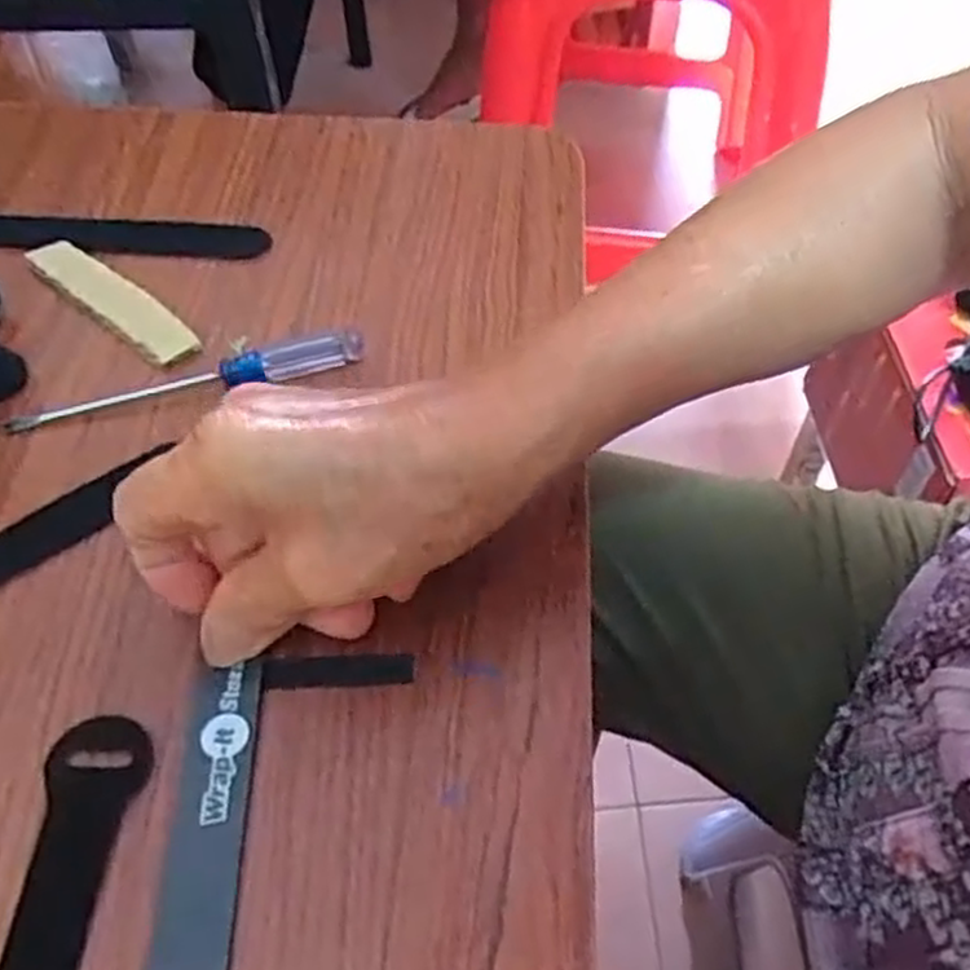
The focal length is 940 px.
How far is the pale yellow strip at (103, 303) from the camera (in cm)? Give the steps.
Edges: (45, 245), (189, 356)
Actual size ≈ 7.1 cm
Size in the image = √((189 − 45)² + (356 − 245)²) = 182 px
Distance from the camera = focal length × actual size ÷ size in the image = 940 × 7.1 ÷ 182 = 36.7 cm
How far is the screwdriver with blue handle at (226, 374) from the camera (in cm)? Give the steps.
Edges: (7, 430), (362, 342)
Actual size ≈ 13.4 cm
Size in the image = √((362 − 7)² + (430 − 342)²) = 366 px
Distance from the camera = focal length × actual size ÷ size in the image = 940 × 13.4 ÷ 366 = 34.4 cm
